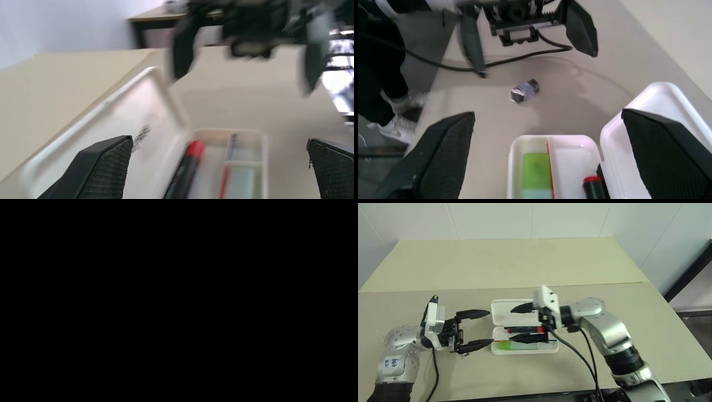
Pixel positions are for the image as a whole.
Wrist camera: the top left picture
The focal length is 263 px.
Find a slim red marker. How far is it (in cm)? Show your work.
Pixel: (175, 193)
Endpoints: (168, 187), (188, 194)
Size in pixels = √((188 - 168)² + (194 - 187)²) = 21 px
Actual size ≈ 2.2 cm
Distance = focal length · actual size / size in pixels = 263 · 2.2 / 21 = 27.6 cm
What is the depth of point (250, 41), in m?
0.226
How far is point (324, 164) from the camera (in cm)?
9.1
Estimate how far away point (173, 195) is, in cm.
25.6
